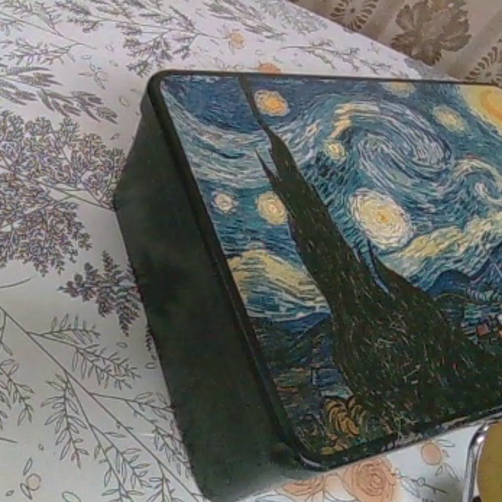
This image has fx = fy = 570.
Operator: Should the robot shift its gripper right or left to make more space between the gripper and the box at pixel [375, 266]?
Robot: Left
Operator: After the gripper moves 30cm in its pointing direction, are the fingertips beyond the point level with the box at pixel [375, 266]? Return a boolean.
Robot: True
